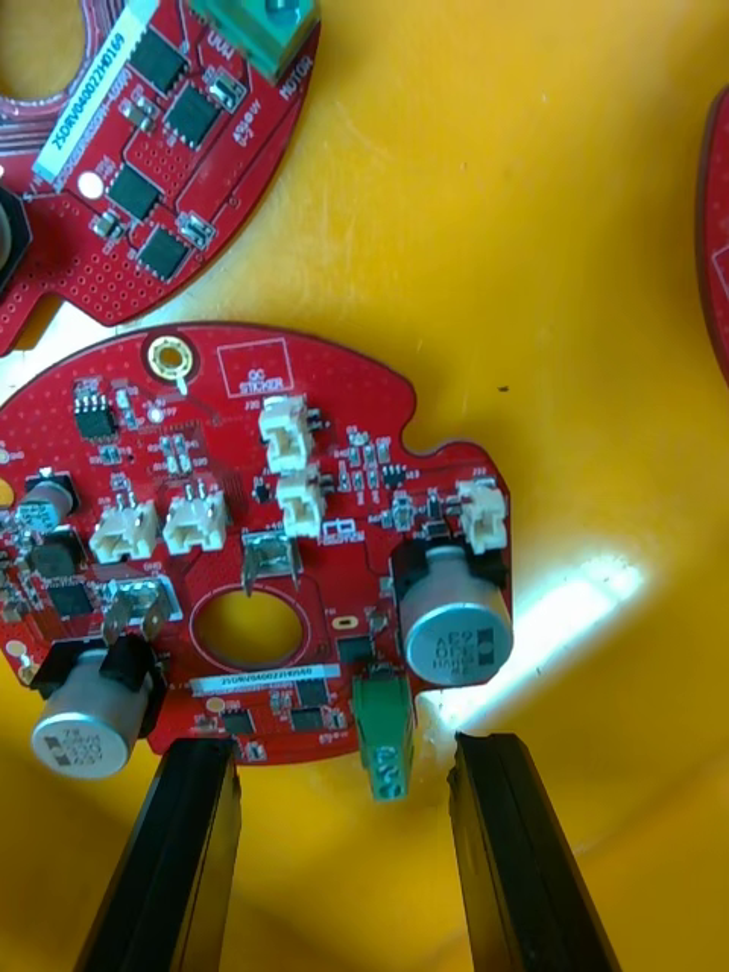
viewer distance to the green connector: 10.2 cm.
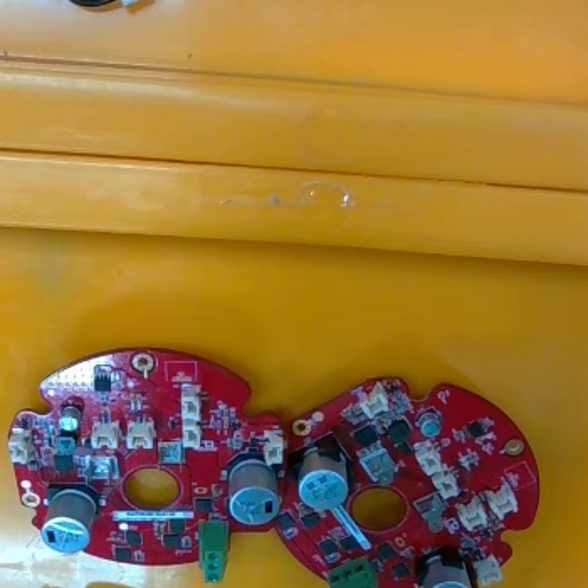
viewer distance to the red circuit boards: 22.6 cm.
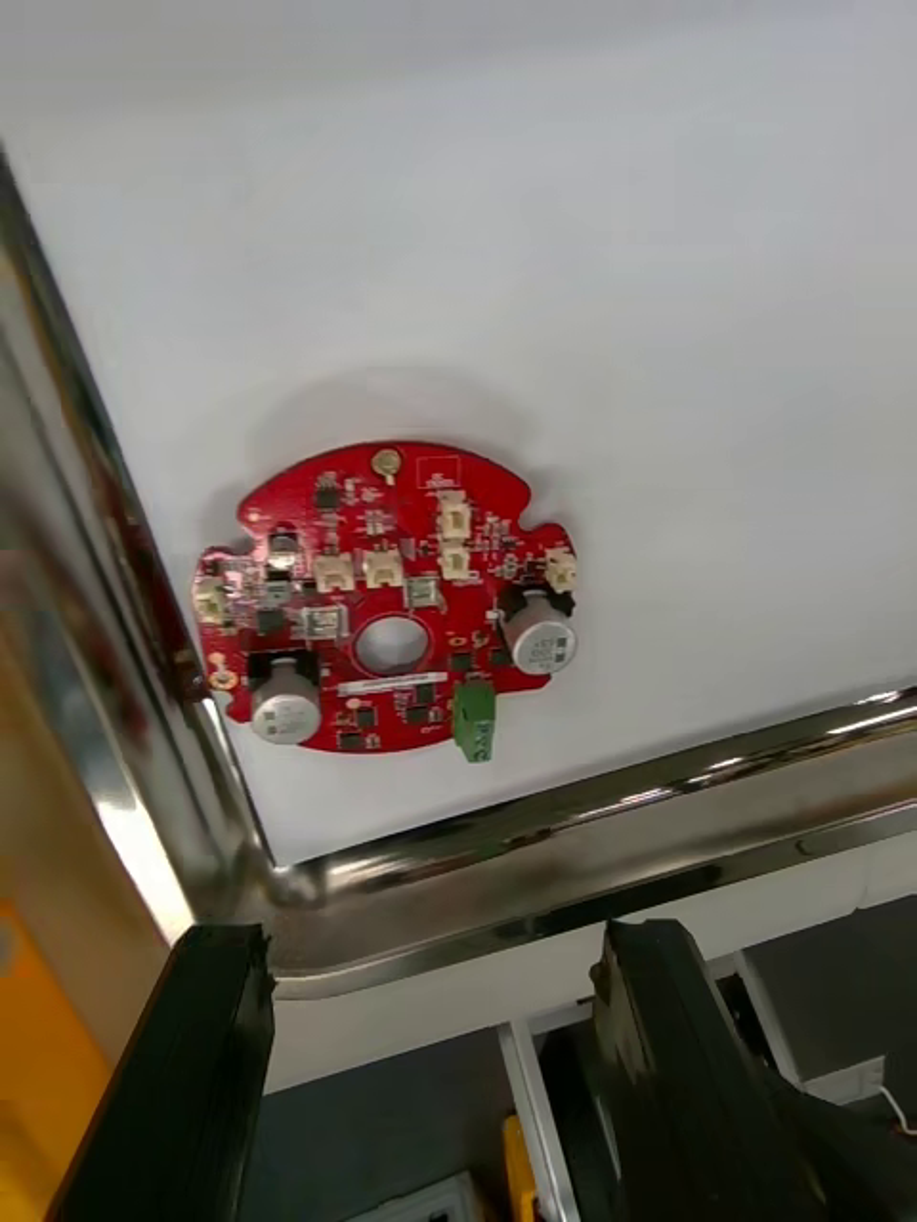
viewer distance to the round red circuit board: 18.3 cm.
